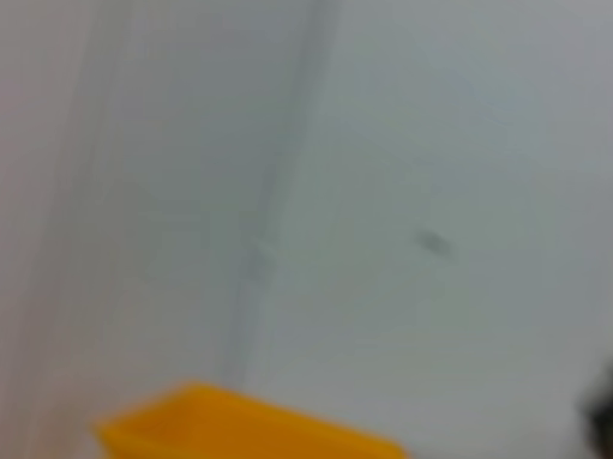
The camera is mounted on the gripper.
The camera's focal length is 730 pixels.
Question: I'd like the distance from the camera to the spot at x=92, y=140. Use cm. Spell it out.
Answer: Fifty-two centimetres

Question: I need to know which of the spot at x=52, y=100 and the spot at x=254, y=182 is farther from the camera.
Answer: The spot at x=254, y=182

Question: i need the depth for the spot at x=138, y=119
Use cm. Spell it out.
Answer: Fifty-six centimetres

Question: Estimate how far from the lens the spot at x=449, y=374 is. Use cm. Spell it out.
Answer: Eighty-seven centimetres

Question: camera to the spot at x=281, y=30 distance pls
Use cm. Spell it out.
Answer: Seventy-seven centimetres

Question: distance from camera to the spot at x=497, y=266? Use cm. Spell it out.
Answer: Eighty-six centimetres

